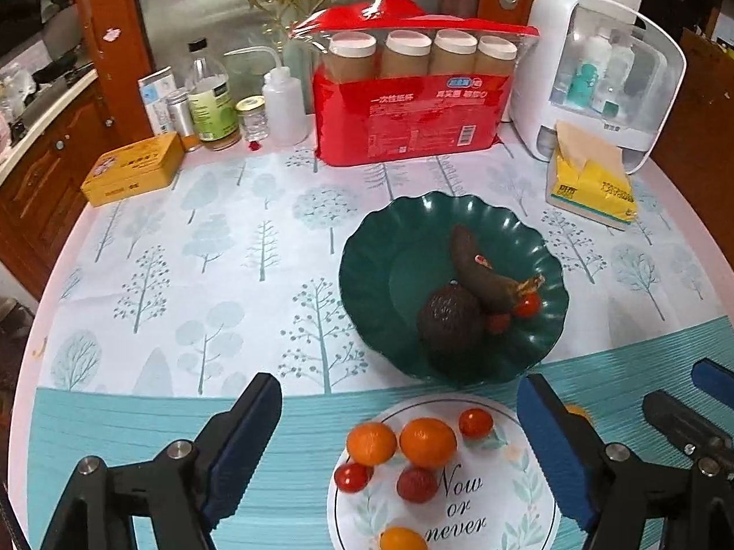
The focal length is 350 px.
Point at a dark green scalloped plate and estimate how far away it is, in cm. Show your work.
Location: (395, 258)
Edge pixels: (339, 268), (567, 309)
Apparent size = sqrt((567 - 339)^2 + (309 - 268)^2) = 232 px
True size ≈ 24.0 cm
Depth = focal length * true size / apparent size = 350 * 24.0 / 232 = 36.2 cm
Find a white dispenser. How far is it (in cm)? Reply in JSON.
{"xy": [625, 105], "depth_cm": 42.8}
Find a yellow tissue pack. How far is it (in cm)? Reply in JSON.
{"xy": [586, 180], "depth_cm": 42.4}
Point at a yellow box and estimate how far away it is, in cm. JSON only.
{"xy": [139, 167], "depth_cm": 42.8}
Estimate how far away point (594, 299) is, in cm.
37.9
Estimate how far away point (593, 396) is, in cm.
31.0
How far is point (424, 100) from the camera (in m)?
0.416
